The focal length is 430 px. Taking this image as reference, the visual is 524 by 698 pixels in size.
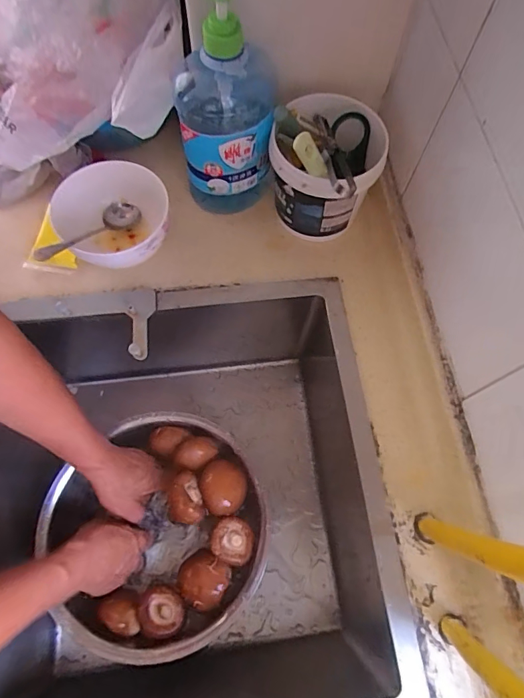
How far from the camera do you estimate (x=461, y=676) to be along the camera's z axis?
0.39 metres

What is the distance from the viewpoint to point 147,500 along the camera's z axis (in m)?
0.57

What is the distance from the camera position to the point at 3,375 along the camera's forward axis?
379mm

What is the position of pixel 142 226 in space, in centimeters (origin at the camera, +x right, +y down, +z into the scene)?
(-15.0, -15.6, 54.5)

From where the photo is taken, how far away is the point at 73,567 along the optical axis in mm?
432

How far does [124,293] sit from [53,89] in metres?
0.25

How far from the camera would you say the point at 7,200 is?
0.56 meters

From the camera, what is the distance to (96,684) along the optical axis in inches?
20.58

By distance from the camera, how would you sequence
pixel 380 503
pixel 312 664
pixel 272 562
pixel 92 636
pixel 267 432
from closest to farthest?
pixel 380 503 → pixel 92 636 → pixel 312 664 → pixel 272 562 → pixel 267 432

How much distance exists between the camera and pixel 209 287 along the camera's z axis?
51.9 cm

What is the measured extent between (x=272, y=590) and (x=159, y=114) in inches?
23.87

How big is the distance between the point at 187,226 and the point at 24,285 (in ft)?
0.67

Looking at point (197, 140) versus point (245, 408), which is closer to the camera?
point (197, 140)

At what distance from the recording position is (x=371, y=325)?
1.637 feet

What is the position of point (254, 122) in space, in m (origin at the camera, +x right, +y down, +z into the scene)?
(-0.007, -0.235, 0.440)

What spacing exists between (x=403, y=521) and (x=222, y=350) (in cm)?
33.8

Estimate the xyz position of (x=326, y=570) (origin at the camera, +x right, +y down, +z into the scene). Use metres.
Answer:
(0.090, 0.303, 0.592)

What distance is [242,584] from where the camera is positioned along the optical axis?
52.2 cm

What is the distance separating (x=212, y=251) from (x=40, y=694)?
558 mm

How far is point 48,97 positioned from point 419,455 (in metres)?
0.58

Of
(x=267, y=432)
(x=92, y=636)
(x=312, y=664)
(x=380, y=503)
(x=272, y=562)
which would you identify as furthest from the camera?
(x=267, y=432)

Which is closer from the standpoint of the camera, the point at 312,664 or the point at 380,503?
the point at 380,503

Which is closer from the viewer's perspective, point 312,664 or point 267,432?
point 312,664
